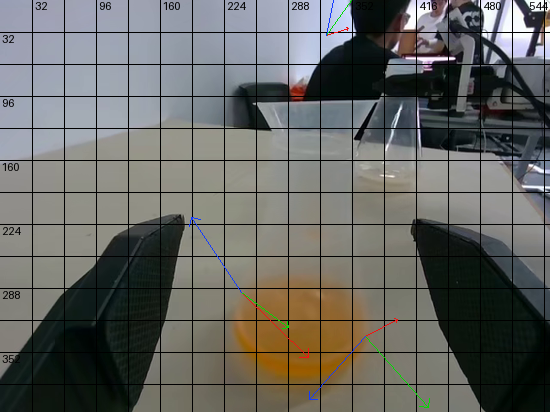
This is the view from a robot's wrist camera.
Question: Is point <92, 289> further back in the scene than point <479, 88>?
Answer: No.

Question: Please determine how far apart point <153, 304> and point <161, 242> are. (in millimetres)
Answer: 15

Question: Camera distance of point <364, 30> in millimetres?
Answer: 960

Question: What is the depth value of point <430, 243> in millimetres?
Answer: 91

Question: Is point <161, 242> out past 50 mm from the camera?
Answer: Yes.

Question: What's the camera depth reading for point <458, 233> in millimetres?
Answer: 80

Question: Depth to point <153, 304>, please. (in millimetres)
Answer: 75

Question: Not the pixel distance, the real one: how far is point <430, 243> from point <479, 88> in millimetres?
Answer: 361

